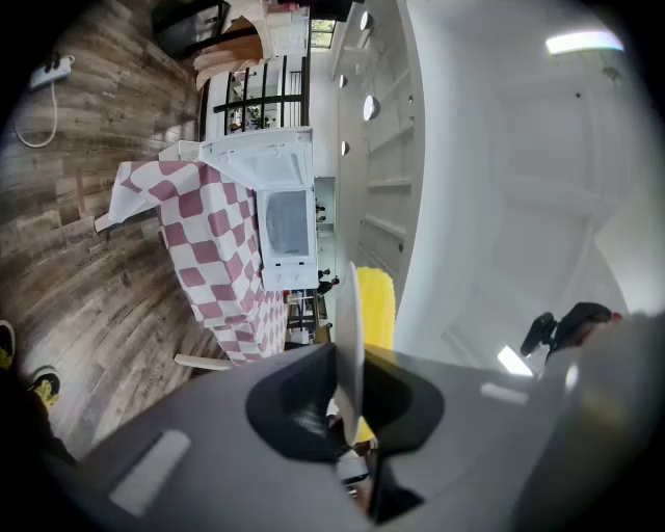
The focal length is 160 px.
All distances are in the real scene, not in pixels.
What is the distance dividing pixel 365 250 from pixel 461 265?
3.580 meters

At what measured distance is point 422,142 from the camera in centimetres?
120.8

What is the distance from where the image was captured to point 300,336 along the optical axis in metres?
1.920

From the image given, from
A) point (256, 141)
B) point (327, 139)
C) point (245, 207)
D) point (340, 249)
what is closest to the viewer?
point (256, 141)

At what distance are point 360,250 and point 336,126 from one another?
167.36 inches

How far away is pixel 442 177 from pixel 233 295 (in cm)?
204.8

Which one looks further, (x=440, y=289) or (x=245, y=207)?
(x=440, y=289)

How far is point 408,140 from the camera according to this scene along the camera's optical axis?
263.0cm

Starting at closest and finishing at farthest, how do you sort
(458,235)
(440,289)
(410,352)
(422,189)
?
(422,189)
(458,235)
(440,289)
(410,352)

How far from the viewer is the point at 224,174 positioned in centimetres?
34.3

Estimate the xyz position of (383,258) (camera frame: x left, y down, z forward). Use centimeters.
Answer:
(-144.4, -21.9, 442.5)

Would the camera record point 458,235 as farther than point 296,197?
Yes

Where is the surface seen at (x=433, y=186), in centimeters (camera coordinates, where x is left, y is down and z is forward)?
(-106.4, -85.0, 140.4)

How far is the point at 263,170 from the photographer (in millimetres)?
378

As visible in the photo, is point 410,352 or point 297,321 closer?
point 297,321

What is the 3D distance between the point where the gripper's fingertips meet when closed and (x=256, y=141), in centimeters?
35.1

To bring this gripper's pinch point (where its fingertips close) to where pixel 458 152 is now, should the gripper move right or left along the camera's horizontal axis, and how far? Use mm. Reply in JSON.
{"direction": "right", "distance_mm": 1382}

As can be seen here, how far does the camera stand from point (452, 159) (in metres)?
1.277

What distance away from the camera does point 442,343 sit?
8.802ft

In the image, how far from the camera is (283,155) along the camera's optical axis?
11.70 inches

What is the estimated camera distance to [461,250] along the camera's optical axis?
5.998 ft

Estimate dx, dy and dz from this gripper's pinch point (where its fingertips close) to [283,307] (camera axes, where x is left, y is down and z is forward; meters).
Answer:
(0.363, 0.234, 0.925)

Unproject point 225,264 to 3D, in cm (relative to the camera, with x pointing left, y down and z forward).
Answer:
(31.2, -0.4, 39.8)

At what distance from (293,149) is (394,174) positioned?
4.142m

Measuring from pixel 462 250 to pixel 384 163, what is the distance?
3.213 m

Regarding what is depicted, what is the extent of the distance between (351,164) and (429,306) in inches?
177.81

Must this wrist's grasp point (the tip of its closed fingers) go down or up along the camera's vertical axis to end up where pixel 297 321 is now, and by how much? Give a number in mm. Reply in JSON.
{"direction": "down", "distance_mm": 731}
